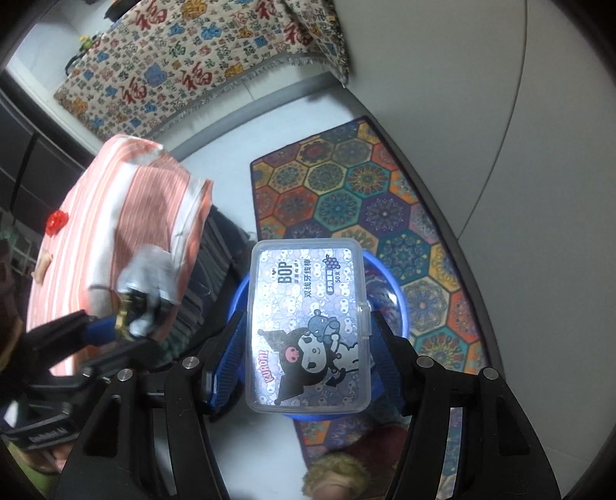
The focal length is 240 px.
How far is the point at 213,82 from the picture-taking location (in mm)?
708

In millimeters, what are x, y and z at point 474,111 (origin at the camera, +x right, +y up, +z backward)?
(208, 177, -195)

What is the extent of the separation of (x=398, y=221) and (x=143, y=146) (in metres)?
0.608

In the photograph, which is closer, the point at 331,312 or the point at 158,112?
the point at 331,312

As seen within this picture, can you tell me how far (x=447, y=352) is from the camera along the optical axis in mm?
416

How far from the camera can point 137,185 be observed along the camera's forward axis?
23.5 centimetres

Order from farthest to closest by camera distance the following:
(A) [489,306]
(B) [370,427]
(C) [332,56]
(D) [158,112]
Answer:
1. (D) [158,112]
2. (C) [332,56]
3. (B) [370,427]
4. (A) [489,306]

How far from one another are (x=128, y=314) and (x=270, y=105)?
3.529 feet

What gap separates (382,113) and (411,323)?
1.725 ft

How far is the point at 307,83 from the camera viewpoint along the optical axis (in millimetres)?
847

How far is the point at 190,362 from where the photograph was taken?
0.210 ft

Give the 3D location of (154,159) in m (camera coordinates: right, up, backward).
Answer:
(-0.270, 0.172, -0.339)

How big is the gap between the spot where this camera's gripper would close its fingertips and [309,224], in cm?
53.6

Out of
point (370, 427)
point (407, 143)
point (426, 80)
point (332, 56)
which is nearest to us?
point (426, 80)

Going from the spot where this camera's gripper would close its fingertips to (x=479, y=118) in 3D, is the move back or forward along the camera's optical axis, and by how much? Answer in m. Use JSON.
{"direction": "forward", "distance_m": 0.062}

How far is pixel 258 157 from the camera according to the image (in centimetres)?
84.2

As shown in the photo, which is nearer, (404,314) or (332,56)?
(404,314)

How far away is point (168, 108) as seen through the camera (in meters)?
0.735

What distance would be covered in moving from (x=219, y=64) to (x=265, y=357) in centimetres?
99.3

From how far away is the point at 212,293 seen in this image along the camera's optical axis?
44.4 cm

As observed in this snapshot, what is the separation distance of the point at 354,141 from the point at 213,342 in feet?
2.611

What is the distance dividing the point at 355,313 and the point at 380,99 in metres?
0.588

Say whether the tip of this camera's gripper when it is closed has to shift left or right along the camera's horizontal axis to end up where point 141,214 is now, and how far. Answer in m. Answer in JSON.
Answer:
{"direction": "left", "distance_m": 0.199}

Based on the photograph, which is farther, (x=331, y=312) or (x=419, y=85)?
(x=419, y=85)

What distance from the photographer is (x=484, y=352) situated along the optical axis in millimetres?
379

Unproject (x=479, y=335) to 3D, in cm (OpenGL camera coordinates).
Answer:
(38.9, -18.2, -40.1)

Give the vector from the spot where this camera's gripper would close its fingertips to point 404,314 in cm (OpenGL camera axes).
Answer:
(11.6, -3.4, -12.7)
